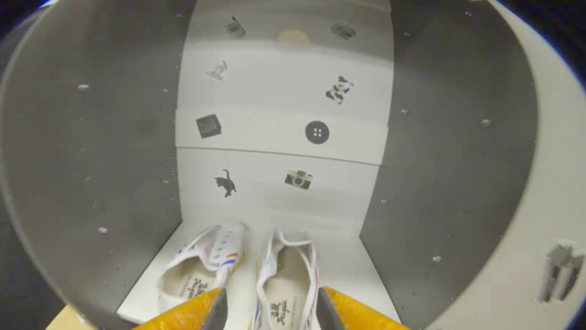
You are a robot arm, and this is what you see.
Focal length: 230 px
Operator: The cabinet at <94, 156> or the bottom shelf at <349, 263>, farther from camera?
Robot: The bottom shelf.
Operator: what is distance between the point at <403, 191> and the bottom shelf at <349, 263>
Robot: About 15.3 cm.
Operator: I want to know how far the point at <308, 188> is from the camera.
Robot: About 38.3 cm.
